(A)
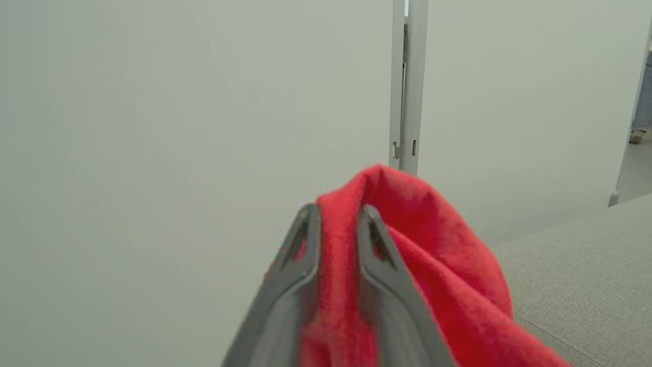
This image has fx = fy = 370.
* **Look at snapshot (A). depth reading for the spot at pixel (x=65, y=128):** 50 centimeters
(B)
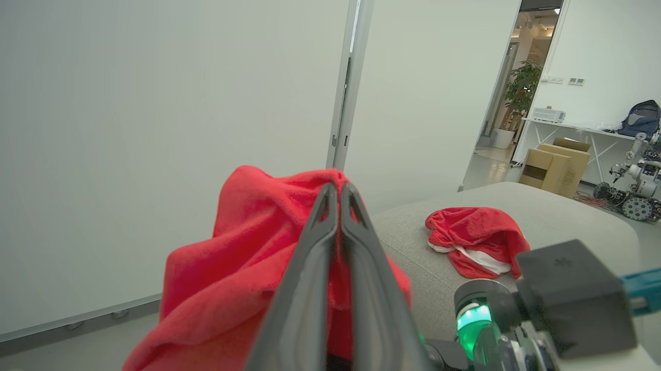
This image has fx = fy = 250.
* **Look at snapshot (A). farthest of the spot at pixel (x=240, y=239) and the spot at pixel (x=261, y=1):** the spot at pixel (x=240, y=239)
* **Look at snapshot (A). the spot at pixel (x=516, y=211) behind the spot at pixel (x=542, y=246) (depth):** 43 centimeters
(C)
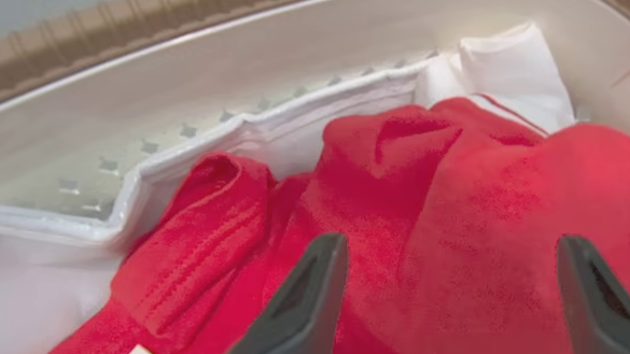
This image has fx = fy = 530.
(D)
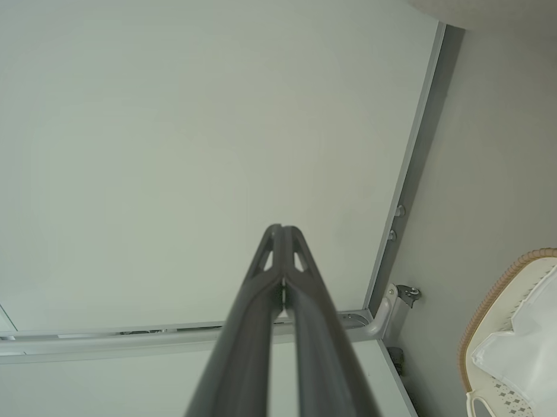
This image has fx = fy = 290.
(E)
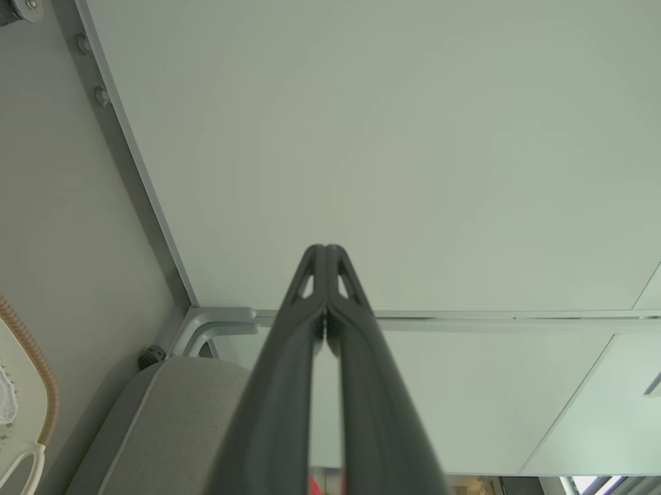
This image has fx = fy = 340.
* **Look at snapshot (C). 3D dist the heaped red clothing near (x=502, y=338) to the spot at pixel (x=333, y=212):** 6 centimeters
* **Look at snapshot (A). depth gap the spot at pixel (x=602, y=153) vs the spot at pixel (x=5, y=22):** 73 centimeters
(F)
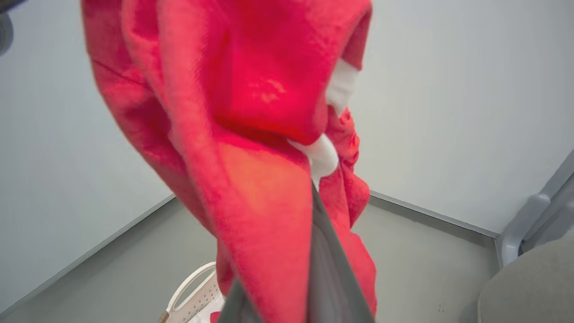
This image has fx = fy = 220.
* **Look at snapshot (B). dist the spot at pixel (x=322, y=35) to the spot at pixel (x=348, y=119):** 26 centimeters
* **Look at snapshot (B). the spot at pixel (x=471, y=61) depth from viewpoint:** 109 centimeters
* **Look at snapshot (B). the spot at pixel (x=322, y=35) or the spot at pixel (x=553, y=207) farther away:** the spot at pixel (x=553, y=207)
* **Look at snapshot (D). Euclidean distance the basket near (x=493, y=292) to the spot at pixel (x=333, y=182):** 43 centimeters
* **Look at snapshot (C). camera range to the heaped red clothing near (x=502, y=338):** 12 centimeters
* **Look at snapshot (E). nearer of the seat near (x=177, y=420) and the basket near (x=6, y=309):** the basket
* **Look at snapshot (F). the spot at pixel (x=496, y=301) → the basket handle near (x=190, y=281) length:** 54 centimeters
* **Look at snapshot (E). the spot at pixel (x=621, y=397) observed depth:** 104 centimeters
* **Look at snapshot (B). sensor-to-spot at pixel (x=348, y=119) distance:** 82 centimeters
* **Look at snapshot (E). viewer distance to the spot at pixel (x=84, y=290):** 62 centimeters
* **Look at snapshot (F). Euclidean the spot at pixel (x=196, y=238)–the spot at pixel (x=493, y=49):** 86 centimeters
